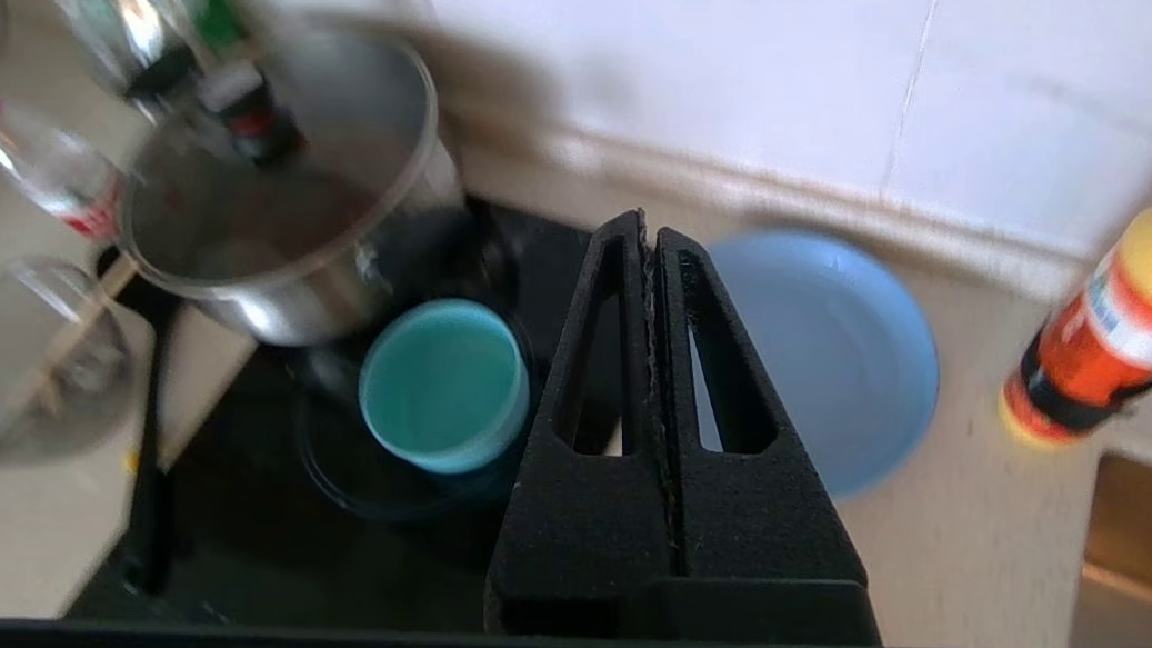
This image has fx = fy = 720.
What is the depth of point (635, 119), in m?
0.550
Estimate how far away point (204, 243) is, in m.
0.525
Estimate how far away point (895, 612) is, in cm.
42.0
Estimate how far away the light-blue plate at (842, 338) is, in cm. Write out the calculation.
Actual size: about 17.4 cm
Opposite edges: (789, 232), (903, 460)
Apparent size = sqrt((903 - 789)^2 + (460 - 232)^2) = 255 px
Depth = focal length * actual size / apparent size = 720 * 17.4 / 255 = 49.1 cm
